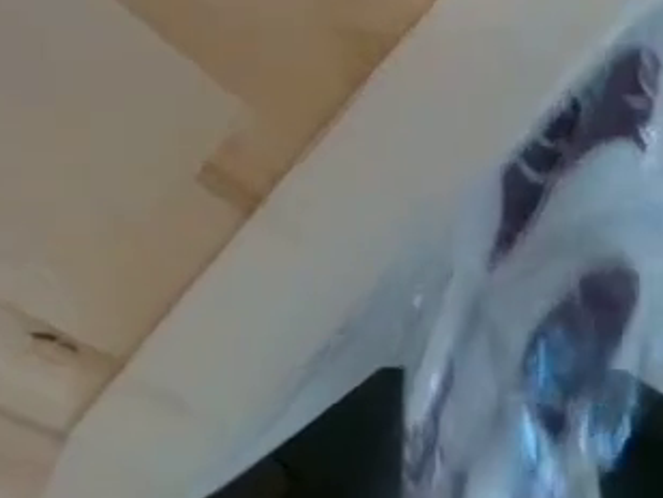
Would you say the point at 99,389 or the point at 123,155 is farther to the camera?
the point at 99,389

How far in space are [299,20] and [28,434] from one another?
12.3 cm

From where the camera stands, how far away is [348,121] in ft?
0.503

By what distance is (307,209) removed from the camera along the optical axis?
0.149 m

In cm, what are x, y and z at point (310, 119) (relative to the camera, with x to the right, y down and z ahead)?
(-0.4, -2.8, 15.7)

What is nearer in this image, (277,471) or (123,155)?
(277,471)

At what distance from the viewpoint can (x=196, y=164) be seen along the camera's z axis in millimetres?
159

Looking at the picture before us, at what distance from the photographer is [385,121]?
142mm

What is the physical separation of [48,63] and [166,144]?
2.6 cm

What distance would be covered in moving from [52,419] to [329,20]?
12.0 cm

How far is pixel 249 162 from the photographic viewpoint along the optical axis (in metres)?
0.160

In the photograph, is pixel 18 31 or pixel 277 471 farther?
pixel 18 31

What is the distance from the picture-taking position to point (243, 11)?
5.74 inches

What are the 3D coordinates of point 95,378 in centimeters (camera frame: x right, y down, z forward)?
(-5.7, 3.2, 18.1)

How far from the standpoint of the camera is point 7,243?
0.163 m

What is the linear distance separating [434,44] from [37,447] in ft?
0.462

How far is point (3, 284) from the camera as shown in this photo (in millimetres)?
167

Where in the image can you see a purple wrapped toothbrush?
(552, 318)
